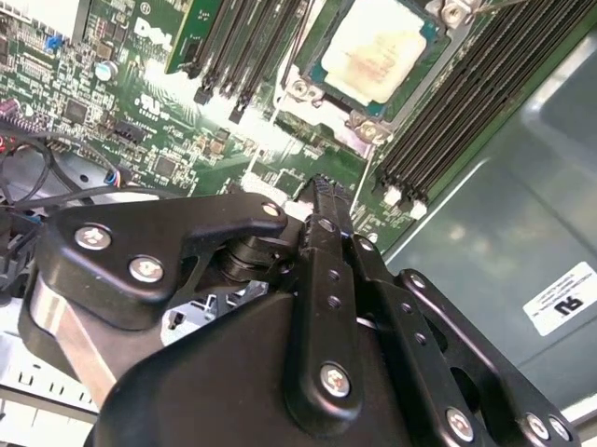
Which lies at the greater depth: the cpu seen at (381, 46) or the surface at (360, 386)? The cpu seen at (381, 46)
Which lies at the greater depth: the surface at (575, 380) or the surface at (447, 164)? The surface at (447, 164)
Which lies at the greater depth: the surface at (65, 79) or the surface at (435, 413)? The surface at (65, 79)
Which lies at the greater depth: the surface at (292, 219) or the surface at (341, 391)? The surface at (292, 219)
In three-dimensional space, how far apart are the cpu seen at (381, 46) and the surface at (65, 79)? 17.5 centimeters
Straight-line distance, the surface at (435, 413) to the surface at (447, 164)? 18.9 centimeters
